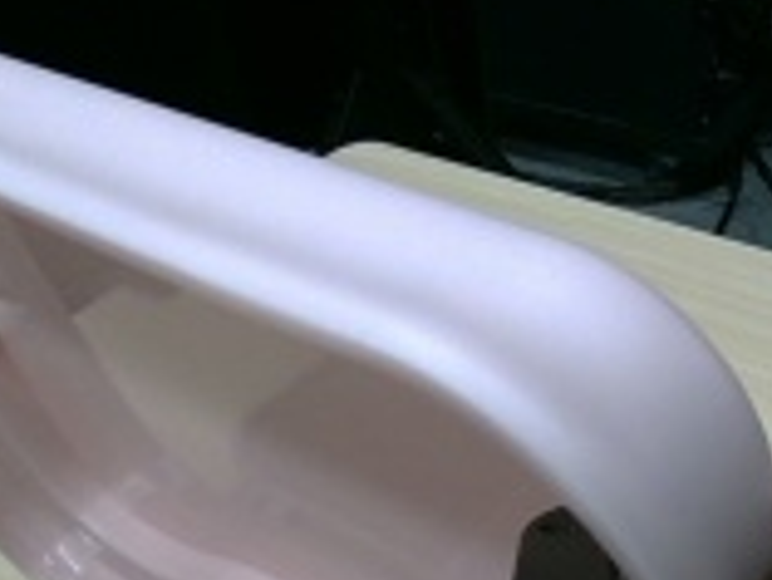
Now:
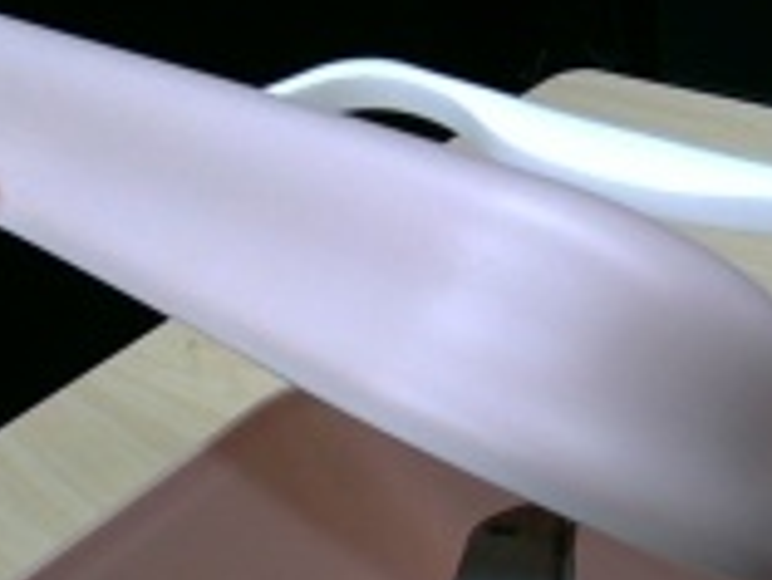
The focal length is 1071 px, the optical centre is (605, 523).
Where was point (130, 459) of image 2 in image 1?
out of view
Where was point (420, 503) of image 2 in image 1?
out of view
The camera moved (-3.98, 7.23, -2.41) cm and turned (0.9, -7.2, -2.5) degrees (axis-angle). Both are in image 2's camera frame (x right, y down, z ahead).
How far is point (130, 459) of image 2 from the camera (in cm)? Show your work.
In image 1: out of view, so can't triangulate
Depth ≈ 51.1 cm
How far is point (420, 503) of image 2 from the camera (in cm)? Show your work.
In image 1: out of view, so can't triangulate
Depth ≈ 32.8 cm
